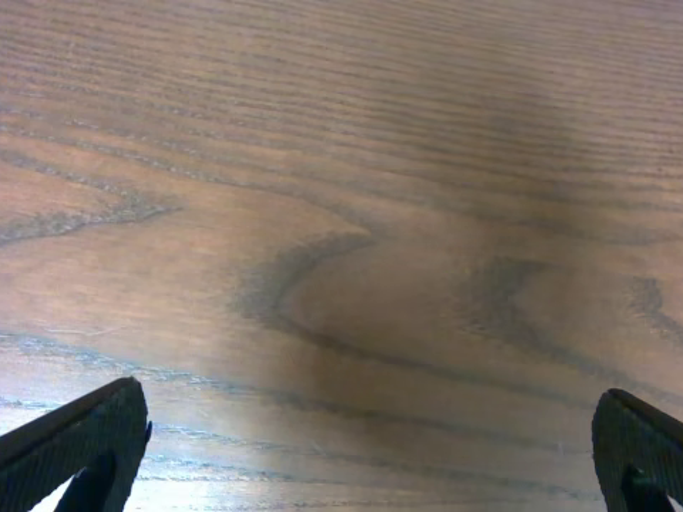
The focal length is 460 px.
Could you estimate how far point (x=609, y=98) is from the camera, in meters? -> Somewhere near 0.226m.
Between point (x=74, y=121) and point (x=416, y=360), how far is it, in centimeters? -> Estimated: 17.0cm.
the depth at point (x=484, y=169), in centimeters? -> Estimated at 20.9cm.
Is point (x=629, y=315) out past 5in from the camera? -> yep
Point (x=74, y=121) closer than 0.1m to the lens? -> nope
